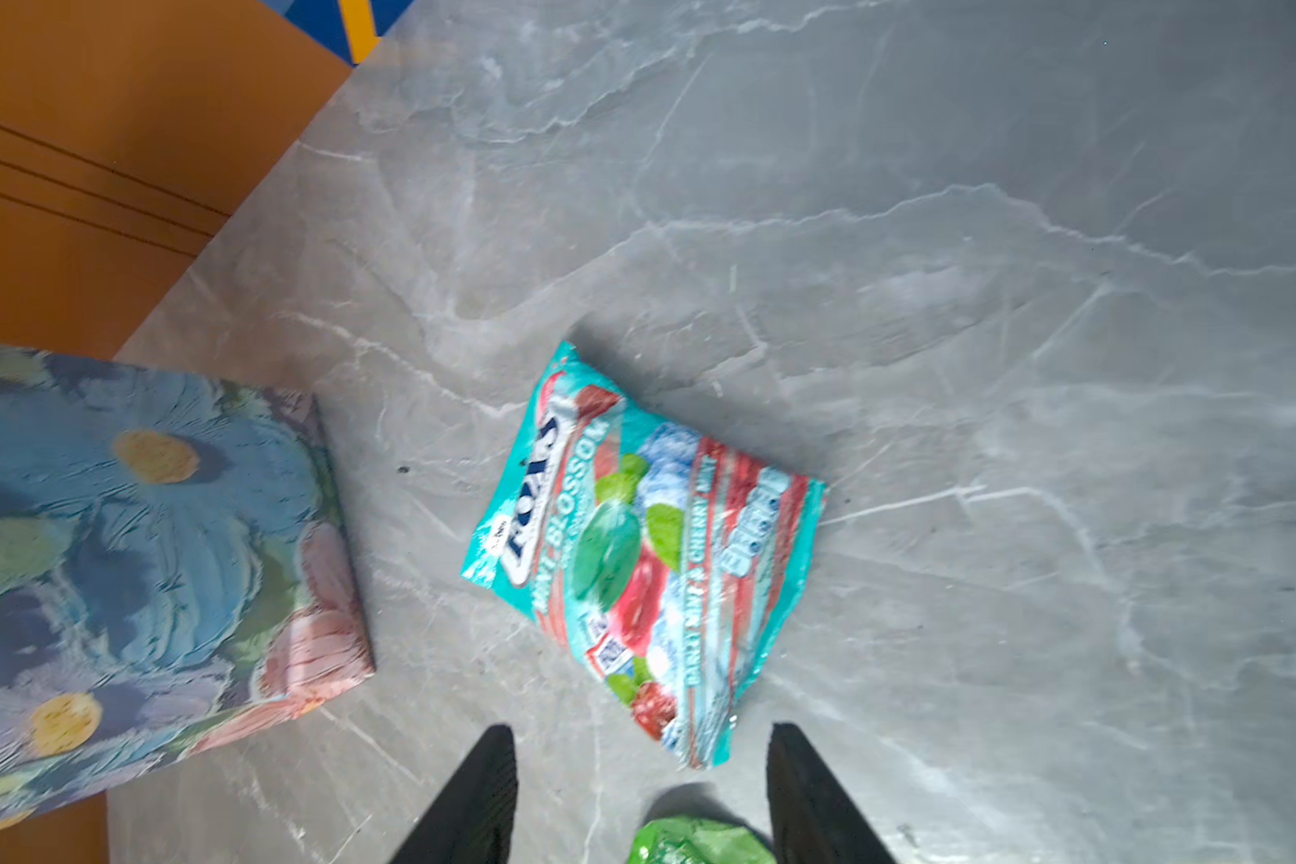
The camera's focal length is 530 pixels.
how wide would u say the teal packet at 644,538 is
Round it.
12 cm.
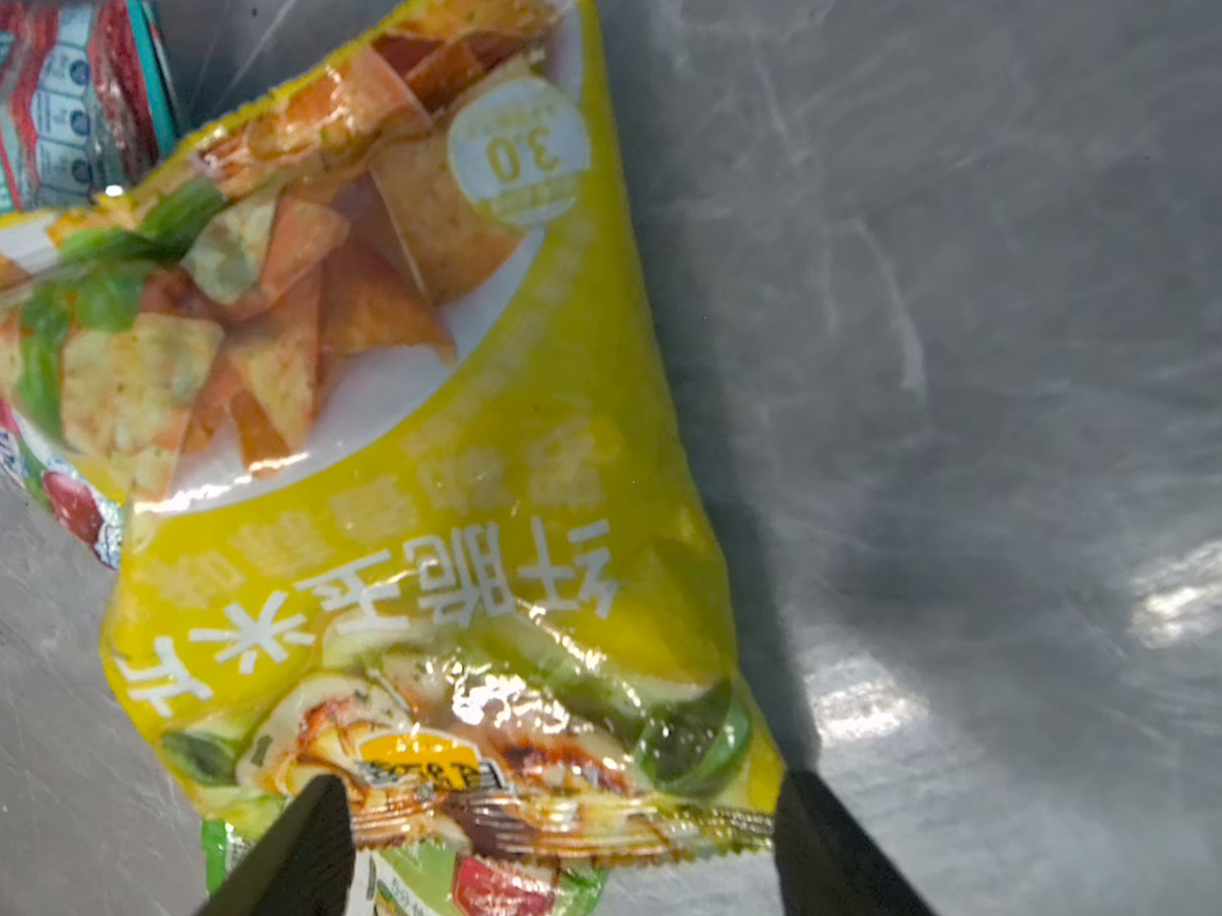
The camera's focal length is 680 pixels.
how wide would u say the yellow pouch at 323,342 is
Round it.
10 cm.
